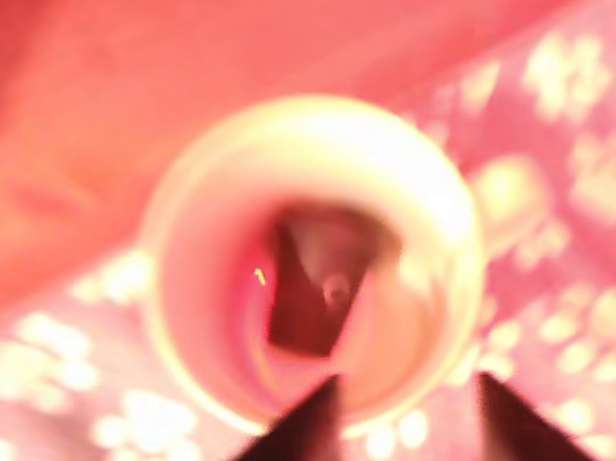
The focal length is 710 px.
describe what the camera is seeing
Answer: A blurry, pink-tinted view down into a pale cup with a dark shape inside, on a surface with a blotchy light pattern, with two dark gripper fingertips at the bottom edge.
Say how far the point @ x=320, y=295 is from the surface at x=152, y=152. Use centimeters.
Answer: Estimated: 10.9 cm.
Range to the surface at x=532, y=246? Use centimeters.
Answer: Looks like 29.1 cm.
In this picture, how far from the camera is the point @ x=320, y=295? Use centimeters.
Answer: About 27.2 cm.
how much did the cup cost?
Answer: Can't tell the price from a photo.
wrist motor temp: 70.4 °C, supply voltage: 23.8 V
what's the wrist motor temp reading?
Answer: 70.4 °C
